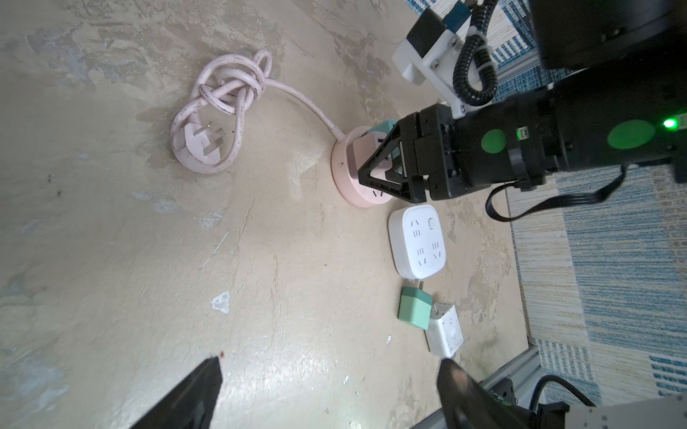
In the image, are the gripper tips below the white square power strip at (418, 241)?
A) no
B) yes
B
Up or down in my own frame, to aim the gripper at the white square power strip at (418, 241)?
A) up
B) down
B
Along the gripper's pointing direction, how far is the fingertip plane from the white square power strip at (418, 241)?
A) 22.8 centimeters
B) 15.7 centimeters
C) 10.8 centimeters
A
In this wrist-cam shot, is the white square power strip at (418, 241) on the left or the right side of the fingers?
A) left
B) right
B
